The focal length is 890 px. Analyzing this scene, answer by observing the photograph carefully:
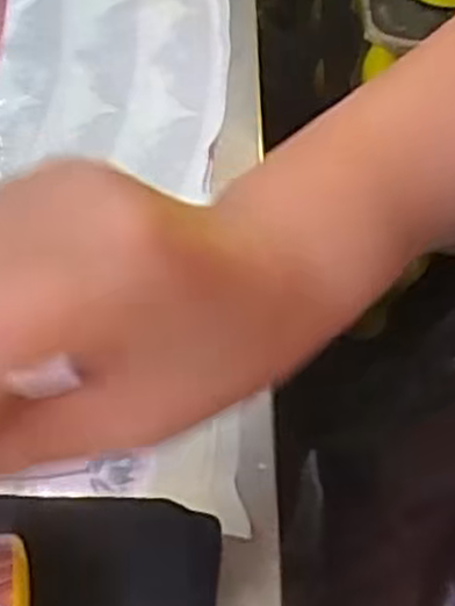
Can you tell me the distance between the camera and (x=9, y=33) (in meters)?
0.516

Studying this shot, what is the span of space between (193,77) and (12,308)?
33.2 centimetres

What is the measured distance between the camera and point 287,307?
259 mm

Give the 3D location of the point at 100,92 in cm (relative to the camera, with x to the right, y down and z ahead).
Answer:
(-7.2, -11.9, 49.2)

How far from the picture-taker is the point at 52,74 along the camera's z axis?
49.7cm

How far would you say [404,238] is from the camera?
0.299 metres

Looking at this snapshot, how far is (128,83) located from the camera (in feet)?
1.634

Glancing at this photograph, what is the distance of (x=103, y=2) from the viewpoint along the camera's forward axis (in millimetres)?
519

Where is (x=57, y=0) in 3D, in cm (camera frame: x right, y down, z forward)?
(-10.2, -18.2, 52.2)

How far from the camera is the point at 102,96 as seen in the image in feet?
1.607

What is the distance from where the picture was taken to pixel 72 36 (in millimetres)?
511

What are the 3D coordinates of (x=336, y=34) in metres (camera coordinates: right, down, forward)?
(0.134, -0.334, 1.083)

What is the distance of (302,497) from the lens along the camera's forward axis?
42.1 cm
